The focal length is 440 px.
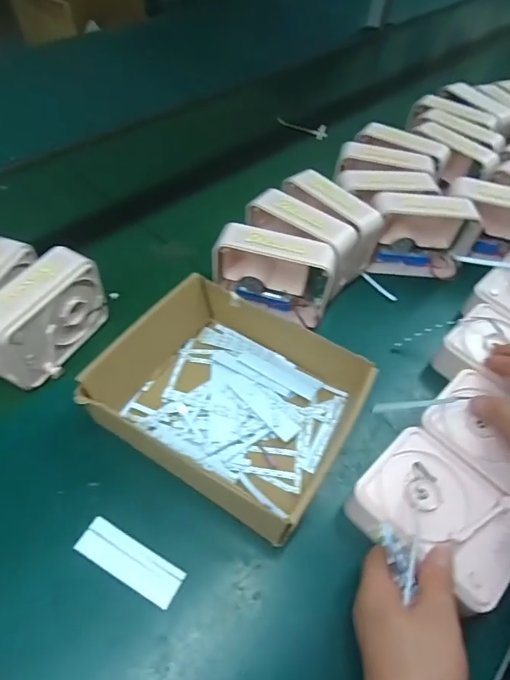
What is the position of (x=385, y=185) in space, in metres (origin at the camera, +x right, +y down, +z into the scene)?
(0.162, -0.192, 0.547)

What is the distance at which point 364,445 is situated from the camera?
1.452ft

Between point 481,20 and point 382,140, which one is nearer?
point 382,140

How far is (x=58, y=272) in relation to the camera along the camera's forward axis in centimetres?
43.2

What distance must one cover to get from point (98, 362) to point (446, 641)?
325 mm

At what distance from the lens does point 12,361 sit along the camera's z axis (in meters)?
0.416

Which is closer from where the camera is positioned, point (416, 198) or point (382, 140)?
point (416, 198)

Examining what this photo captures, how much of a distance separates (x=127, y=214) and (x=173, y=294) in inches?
10.72

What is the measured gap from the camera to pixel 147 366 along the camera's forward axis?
453 mm

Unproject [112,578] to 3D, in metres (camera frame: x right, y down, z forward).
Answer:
(-0.112, 0.187, 0.348)

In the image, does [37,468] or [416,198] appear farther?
[416,198]

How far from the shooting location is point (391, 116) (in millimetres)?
804

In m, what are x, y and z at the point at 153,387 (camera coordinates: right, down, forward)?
(-0.104, 0.048, 0.453)

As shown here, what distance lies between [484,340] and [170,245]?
1.340 feet

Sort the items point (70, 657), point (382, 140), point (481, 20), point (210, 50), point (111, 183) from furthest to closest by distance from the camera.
point (481, 20) > point (210, 50) > point (111, 183) > point (382, 140) > point (70, 657)

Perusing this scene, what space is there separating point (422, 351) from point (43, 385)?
414 millimetres

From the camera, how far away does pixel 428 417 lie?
1.359 feet

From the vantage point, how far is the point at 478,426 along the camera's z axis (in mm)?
416

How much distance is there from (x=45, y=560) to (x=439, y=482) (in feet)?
1.076

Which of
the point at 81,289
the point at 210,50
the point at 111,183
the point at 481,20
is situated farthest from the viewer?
the point at 481,20

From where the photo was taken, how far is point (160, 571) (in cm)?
35.4

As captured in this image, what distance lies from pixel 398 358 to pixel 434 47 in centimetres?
225.8

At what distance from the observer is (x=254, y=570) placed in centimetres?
36.2
